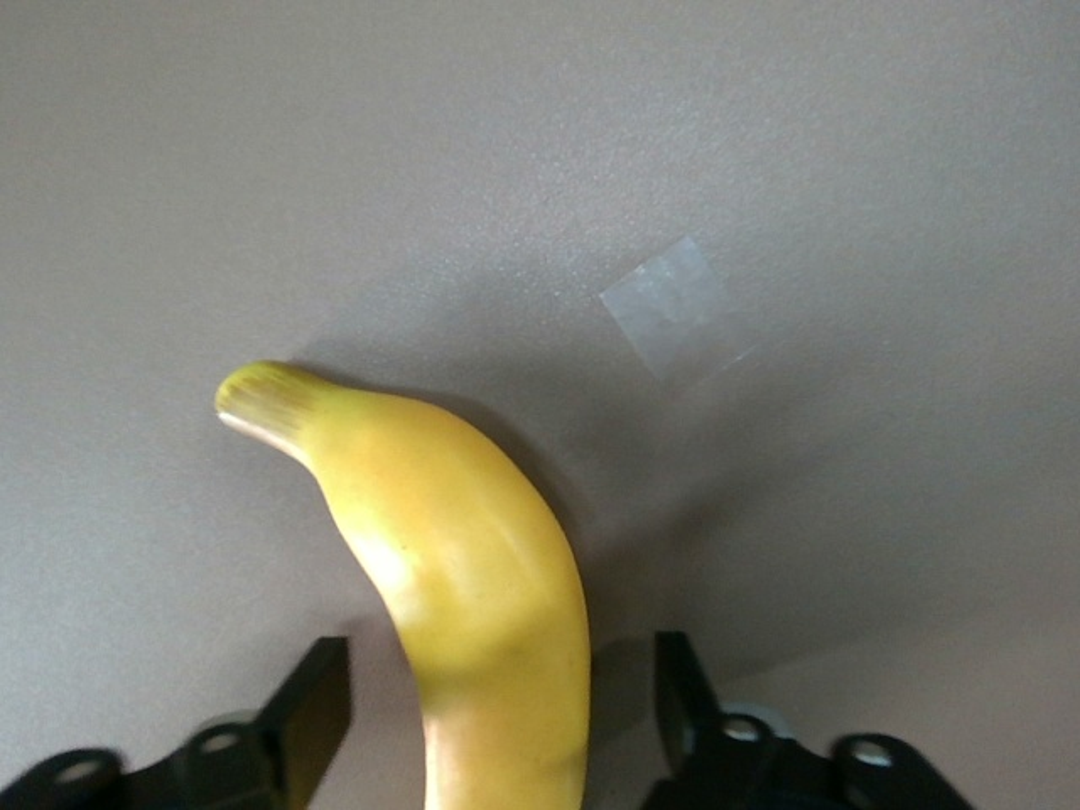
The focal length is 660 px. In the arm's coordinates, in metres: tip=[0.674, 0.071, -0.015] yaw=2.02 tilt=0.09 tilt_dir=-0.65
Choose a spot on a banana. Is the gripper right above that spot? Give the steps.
Banana: at (473, 572)
Spot straight below the gripper: (504, 659)
Gap right in the picture ≈ 0.000 m
Gap up in the picture ≈ 0.035 m
Picture right, in the arm's axes = (cos(yaw), sin(yaw)) = (cos(2.02), sin(2.02)) = (-0.434, 0.901)
Picture up, in the arm's axes = (-sin(yaw), cos(yaw)) = (-0.901, -0.434)
Move = gap right * picture right + gap up * picture up = 0.000 * (-0.434, 0.901) + 0.035 * (-0.901, -0.434) = (-0.032, -0.015) m
Target = tip + move = (0.674, 0.071) + (-0.032, -0.015) = (0.642, 0.056) m
Length of the move = sqrt((-0.032)^2 + (-0.015)^2) = 0.035 m
Lined up (within 0.02 m)? 0.035 >= 0.02, so no
